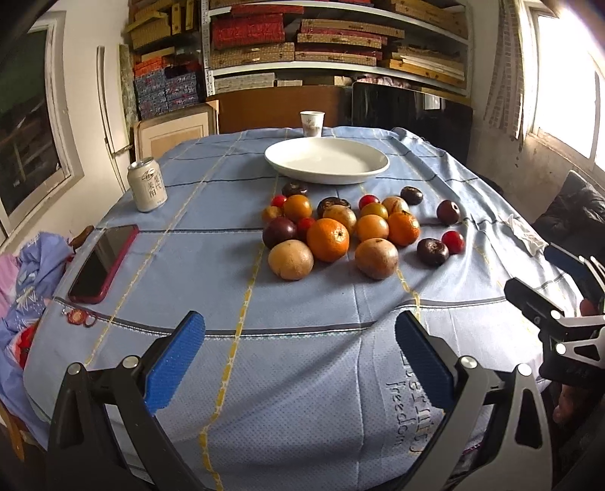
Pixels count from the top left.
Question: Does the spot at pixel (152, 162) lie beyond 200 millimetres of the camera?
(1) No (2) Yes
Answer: (2)

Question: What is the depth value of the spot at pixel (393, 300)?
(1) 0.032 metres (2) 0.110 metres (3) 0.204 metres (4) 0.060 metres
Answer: (3)

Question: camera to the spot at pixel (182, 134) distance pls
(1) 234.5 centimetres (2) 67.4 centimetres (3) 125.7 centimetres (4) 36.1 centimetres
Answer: (3)

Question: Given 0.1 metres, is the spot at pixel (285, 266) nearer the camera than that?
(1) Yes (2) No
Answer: (2)

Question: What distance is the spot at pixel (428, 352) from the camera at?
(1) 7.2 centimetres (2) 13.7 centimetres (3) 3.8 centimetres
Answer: (1)

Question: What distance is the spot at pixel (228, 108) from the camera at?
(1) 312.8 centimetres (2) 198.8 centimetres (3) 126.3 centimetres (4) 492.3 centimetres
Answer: (3)

